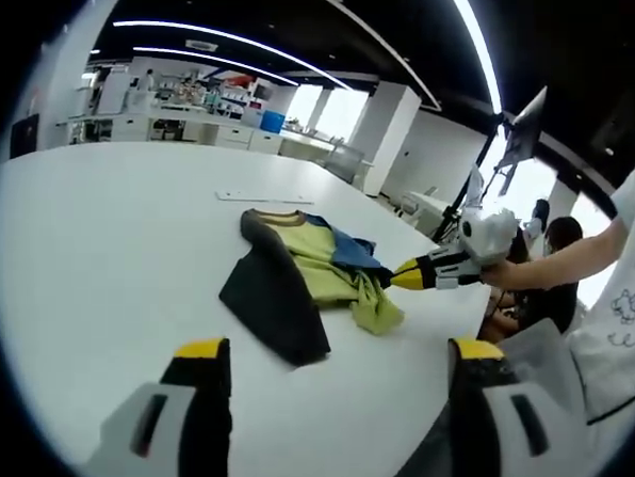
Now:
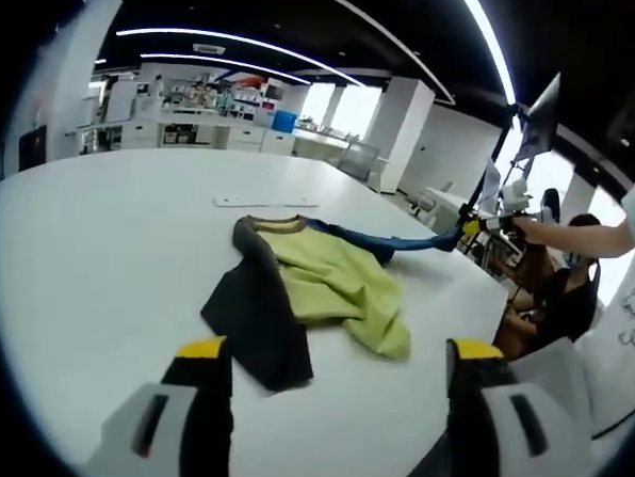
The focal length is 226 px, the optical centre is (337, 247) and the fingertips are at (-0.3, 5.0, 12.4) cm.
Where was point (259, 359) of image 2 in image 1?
[279, 337]
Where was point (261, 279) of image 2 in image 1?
[274, 265]
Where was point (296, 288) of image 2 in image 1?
[306, 274]
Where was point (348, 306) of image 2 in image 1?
[353, 290]
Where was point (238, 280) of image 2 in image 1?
[251, 266]
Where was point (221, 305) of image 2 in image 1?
[238, 289]
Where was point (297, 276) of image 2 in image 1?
[304, 264]
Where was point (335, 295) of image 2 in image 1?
[340, 280]
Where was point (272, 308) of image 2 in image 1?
[288, 291]
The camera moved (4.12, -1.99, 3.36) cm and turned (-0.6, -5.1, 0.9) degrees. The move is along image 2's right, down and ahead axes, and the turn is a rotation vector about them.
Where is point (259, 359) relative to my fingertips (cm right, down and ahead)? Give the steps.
Same point in image 1: (279, 337)
Lens distortion: too large to triangulate
Depth by eye ≈ 20.7 cm
Right of the camera ≈ -8.3 cm
Down from the camera ≈ 11.9 cm
Offset = (right, down, depth) - fingertips = (-8.3, 11.9, 20.7) - (-0.3, 5.0, 12.4) = (-8.0, 6.9, 8.3) cm
Between the fingers? no
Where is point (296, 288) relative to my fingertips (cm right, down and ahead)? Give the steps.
Same point in image 1: (306, 274)
Lens distortion: small
Without the rotation = (306, 274) rotated by (0.6, 5.1, -0.9) degrees = (327, 272)
Shift in x = 327 - 296 = 31 px
Pixels from centre = 327 - 337 = -10 px
Depth = (focal length × move right - pixels from centre × move ahead) / shift = (226 × 4.12 - (-10) × 3.36) / 31 = (931.12 - (-33.6)) / 31 = 964.72 / 31 = 31.1 cm
Right of the camera ≈ -5.8 cm
Down from the camera ≈ 5.9 cm
Offset = (right, down, depth) - fingertips = (-5.8, 5.9, 31.1) - (-0.3, 5.0, 12.4) = (-5.5, 0.9, 18.7) cm
Between the fingers? no
